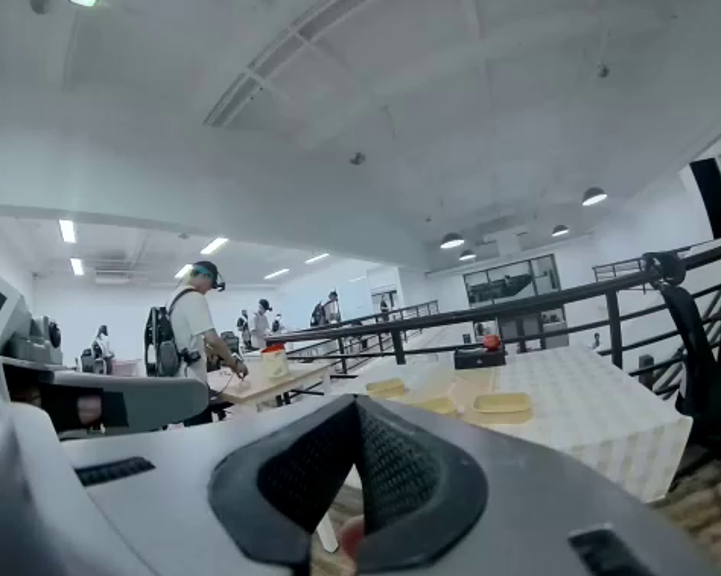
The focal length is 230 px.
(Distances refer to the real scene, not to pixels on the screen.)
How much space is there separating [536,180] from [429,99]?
3.67 metres

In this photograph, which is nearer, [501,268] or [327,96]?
[327,96]

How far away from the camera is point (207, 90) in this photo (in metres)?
1.64

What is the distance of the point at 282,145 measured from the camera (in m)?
2.93

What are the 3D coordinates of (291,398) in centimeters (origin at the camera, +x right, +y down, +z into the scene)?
(-78.7, 127.6, 242.5)

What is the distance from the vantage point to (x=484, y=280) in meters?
5.93

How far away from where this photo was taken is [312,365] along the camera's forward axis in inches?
74.55

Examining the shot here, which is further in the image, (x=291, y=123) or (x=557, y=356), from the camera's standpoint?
(x=291, y=123)

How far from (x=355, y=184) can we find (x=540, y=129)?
3.60 metres

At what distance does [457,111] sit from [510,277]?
15.467 feet

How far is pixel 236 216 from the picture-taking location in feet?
7.84

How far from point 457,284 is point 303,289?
171.31 inches

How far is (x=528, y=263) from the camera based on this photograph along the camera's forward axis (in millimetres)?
5720

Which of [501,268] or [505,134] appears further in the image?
[501,268]

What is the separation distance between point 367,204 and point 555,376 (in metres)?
4.37

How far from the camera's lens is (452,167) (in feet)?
13.05

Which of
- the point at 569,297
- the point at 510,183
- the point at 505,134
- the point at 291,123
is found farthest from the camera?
the point at 510,183

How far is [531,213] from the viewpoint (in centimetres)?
566.7

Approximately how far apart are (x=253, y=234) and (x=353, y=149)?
6.984ft

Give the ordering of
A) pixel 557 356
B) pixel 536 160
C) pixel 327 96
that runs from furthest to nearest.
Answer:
pixel 536 160
pixel 327 96
pixel 557 356

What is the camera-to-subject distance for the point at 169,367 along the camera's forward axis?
1.35 metres

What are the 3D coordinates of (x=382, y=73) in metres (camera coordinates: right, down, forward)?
(0.277, -2.564, 2.132)

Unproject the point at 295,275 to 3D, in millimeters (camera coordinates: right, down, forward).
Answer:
(-1827, -342, 6334)
